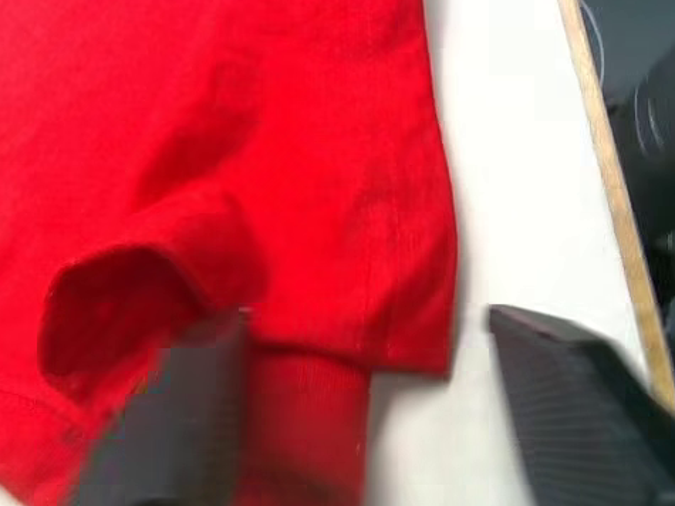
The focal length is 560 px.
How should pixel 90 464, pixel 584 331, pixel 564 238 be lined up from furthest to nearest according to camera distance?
pixel 564 238
pixel 584 331
pixel 90 464

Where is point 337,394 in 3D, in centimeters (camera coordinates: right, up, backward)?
(0.0, -2.4, -9.6)

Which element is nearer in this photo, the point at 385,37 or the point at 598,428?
the point at 598,428

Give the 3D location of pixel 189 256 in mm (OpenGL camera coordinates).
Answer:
(-26, -1, -96)

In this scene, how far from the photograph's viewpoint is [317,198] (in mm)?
116

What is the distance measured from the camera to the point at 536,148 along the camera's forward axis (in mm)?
130

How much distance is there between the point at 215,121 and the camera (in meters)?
0.13

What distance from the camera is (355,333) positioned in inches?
3.86

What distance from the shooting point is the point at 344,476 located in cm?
9.0

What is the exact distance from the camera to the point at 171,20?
17.3 centimetres

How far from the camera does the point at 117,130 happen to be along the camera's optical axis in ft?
0.51

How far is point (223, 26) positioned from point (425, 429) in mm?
106

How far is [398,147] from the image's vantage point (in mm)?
123

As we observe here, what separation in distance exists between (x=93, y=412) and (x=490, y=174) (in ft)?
0.32

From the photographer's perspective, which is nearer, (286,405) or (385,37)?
(286,405)

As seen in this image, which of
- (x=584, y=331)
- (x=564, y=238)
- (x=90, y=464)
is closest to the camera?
(x=90, y=464)

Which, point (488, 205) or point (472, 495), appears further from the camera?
point (488, 205)

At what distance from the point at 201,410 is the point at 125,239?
0.04 metres

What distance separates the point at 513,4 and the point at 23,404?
156mm

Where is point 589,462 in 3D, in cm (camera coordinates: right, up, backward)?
(3.1, -2.6, -7.0)

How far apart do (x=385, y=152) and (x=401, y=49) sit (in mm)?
34

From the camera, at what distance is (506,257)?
0.385 ft

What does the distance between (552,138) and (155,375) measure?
102mm
